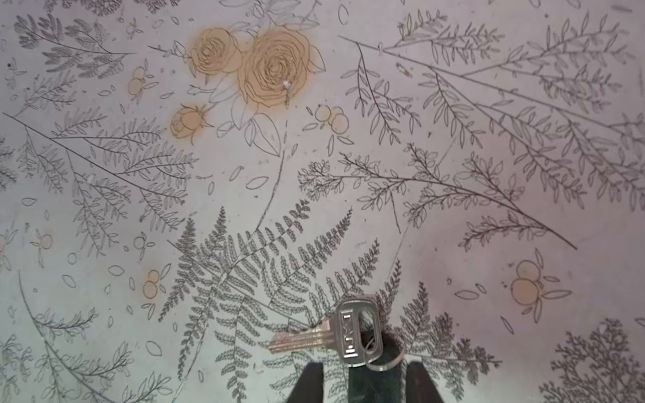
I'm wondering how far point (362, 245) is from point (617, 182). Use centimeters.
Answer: 10.5
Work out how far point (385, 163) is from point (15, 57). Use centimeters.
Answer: 26.3
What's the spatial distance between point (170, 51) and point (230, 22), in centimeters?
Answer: 4.0
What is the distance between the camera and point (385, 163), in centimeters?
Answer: 15.3
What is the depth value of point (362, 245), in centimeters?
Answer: 15.2
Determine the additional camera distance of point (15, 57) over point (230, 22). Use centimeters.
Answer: 5.8
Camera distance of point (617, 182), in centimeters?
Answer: 11.9
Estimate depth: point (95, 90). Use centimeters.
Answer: 22.2
